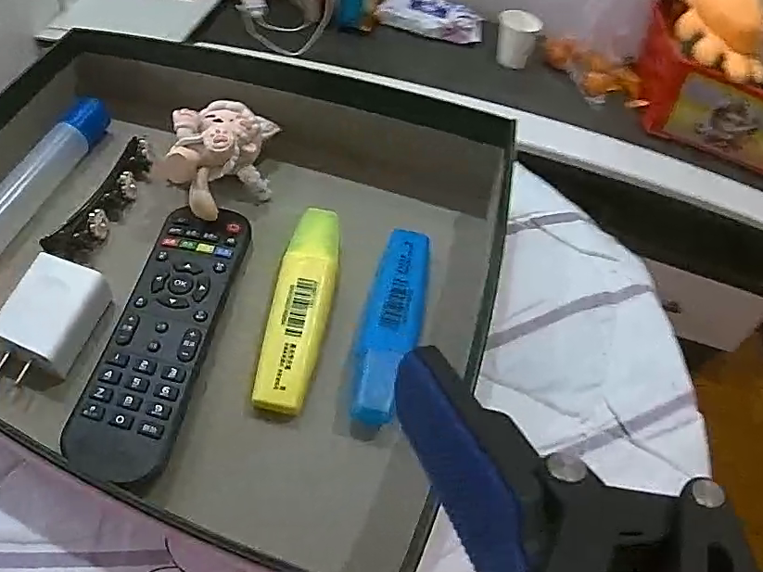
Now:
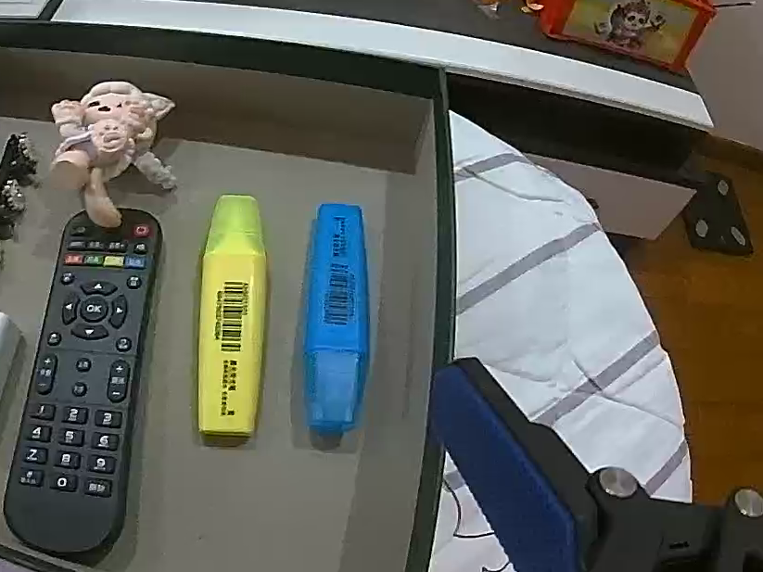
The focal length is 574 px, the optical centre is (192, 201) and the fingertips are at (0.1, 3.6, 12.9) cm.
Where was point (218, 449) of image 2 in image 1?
[266, 418]
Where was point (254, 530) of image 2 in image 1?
[283, 496]
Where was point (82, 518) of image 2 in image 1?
[130, 454]
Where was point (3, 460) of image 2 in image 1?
[71, 396]
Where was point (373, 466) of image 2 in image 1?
[402, 460]
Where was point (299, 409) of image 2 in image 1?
[345, 397]
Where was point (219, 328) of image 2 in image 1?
[286, 316]
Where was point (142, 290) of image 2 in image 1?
[225, 275]
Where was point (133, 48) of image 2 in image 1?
[252, 76]
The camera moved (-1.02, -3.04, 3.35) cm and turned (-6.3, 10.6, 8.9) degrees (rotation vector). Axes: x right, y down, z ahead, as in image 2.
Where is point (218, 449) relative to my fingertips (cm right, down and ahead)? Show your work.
Match in image 1: (266, 418)
Lens distortion: significant, but it mostly cancels in the depth
Corrected for the turn = (266, 418) rotated by (6.3, -10.6, -8.9) degrees = (185, 341)
Parallax in y = 341 - 449 = -108 px
Pixels from centre = 341 - 201 = 140 px
Depth = (focal length * move down - pixels from centre * move ahead) / parallax = (574 * (-3.04) - 140 * 3.35) / (-108) = (-1744.96 - 469) / (-108) = -2213.96 / (-108) = 20.5 cm
Right of the camera ~ 1.0 cm
Down from the camera ~ 9.5 cm
From the fingertips = (right, down, depth) - fingertips = (1.0, 9.5, 20.5) - (0.1, 3.6, 12.9) = (0.9, 5.9, 7.6) cm
Between the fingers? no
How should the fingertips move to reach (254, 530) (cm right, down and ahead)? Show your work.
Match in image 1: (283, 496)
Lens distortion: too large to triangulate
Depth ~ 18.5 cm
Right of the camera ~ 2.3 cm
Down from the camera ~ 12.1 cm
From the fingertips = (right, down, depth) - fingertips = (2.3, 12.1, 18.5) - (0.1, 3.6, 12.9) = (2.2, 8.5, 5.6) cm
Between the fingers? no
